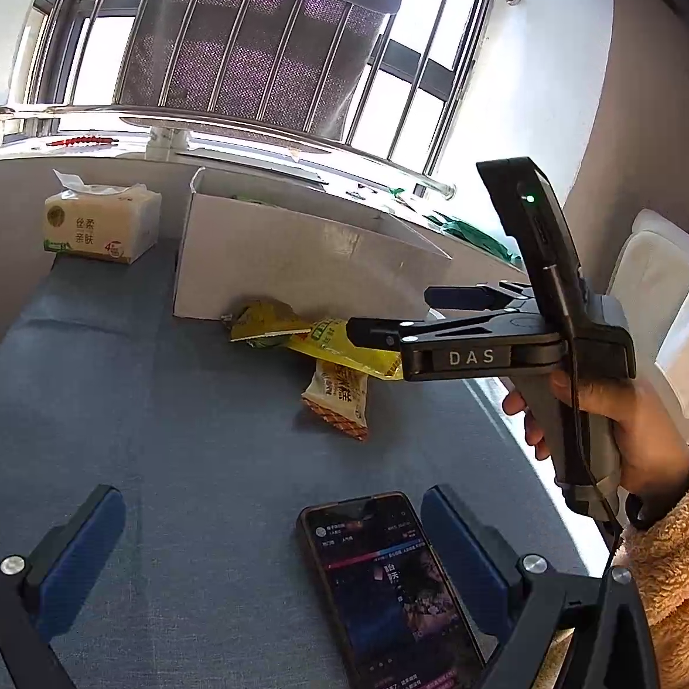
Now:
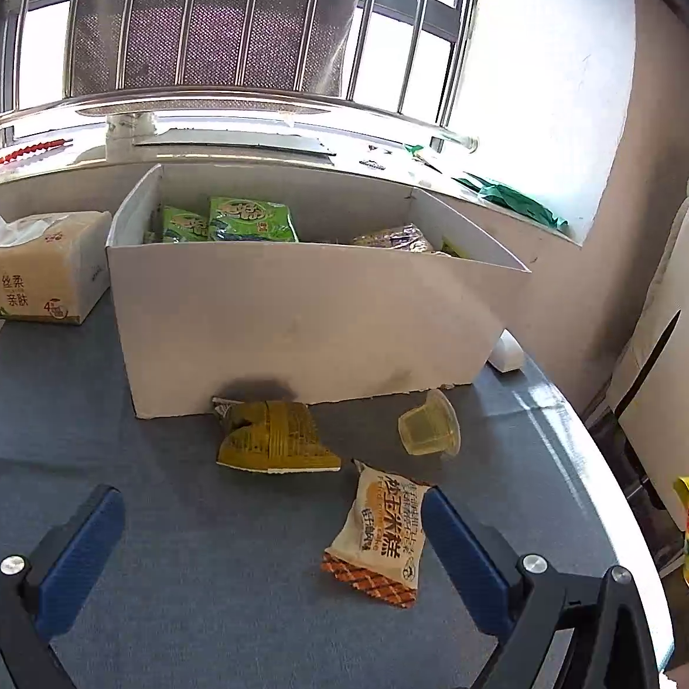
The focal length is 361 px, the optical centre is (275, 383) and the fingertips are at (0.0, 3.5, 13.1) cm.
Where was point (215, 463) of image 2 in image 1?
[225, 341]
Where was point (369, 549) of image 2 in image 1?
[331, 394]
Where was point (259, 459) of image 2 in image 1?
[258, 326]
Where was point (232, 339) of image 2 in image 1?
[249, 265]
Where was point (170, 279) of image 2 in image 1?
[225, 219]
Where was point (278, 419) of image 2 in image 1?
[270, 311]
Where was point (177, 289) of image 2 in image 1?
[227, 226]
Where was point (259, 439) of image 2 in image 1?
[258, 319]
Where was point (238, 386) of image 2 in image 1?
[245, 300]
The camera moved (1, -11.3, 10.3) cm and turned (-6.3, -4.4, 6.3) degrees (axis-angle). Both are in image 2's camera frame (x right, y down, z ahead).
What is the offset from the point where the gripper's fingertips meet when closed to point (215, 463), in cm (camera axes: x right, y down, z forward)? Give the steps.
In image 1: (225, 341)
Lens distortion: small
With the camera's turn undone = (225, 341) rotated by (6.3, 4.4, -6.3) degrees = (246, 305)
Parallax in y = 305 - 463 = -158 px
Pixels from centre = 305 - 383 = -78 px
Depth = (focal length * move down - pixels from centre * move ahead) / parallax = (361 * (-11.3) - (-78) * 10.3) / (-158) = (-4079.3 - (-803.4)) / (-158) = -3275.9 / (-158) = 20.7 cm
Right of the camera: about -3.6 cm
Down from the camera: about 4.8 cm
From the fingertips = (right, down, depth) - fingertips = (-3.6, 4.8, 20.7) - (0.0, 3.5, 13.1) = (-3.6, 1.3, 7.6) cm
If I closed now, would that point be between the fingertips? no
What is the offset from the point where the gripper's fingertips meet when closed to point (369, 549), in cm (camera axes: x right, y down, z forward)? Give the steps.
In image 1: (331, 394)
Lens distortion: too large to triangulate
Estimated depth: about 16.7 cm
Right of the camera: about 4.9 cm
Down from the camera: about 8.6 cm
From the fingertips = (right, down, depth) - fingertips = (4.9, 8.6, 16.7) - (0.0, 3.5, 13.1) = (4.9, 5.1, 3.6) cm
If I closed now, would that point be between the fingertips? no
